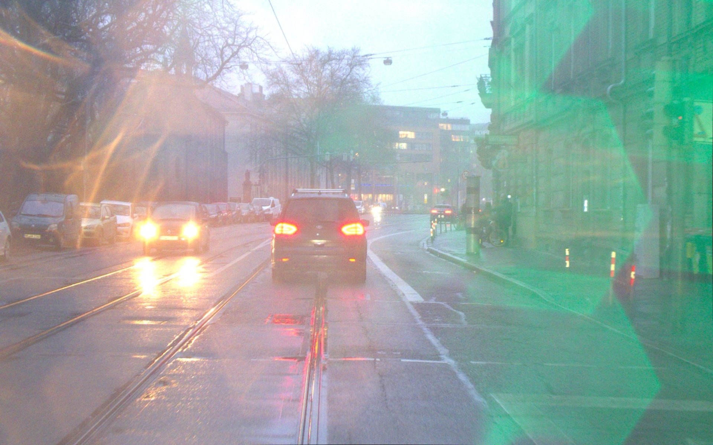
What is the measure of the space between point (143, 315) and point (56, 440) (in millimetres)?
8640

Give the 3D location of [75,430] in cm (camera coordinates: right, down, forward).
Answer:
(-185, 141, 848)

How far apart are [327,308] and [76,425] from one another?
15160 millimetres

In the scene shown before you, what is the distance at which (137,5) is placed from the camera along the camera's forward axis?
38.8 metres

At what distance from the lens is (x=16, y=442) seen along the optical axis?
8091 millimetres

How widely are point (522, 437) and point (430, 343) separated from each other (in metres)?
5.73

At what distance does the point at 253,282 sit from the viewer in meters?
23.7

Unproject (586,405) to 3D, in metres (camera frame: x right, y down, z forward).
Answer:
(1.83, 1.47, 10.00)

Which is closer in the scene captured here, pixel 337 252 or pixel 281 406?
pixel 281 406

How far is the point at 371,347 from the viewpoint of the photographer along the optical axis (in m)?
13.6

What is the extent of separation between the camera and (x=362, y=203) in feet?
78.4

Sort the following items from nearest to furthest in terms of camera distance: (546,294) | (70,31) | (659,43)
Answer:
(659,43), (546,294), (70,31)

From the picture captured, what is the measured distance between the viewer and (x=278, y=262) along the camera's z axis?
78.2ft

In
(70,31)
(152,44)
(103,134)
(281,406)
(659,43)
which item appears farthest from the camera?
(103,134)

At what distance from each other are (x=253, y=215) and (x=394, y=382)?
43.6ft

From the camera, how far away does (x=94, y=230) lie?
144 ft

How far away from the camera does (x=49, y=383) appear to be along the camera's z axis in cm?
1047

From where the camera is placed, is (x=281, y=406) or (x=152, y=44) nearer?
(x=281, y=406)

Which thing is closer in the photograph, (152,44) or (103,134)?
(152,44)

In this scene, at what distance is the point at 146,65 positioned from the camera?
57851 millimetres

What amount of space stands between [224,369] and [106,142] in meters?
56.8

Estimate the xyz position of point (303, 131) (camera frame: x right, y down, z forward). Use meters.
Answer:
(-0.94, -1.59, 23.63)

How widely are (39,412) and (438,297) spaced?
12557 mm
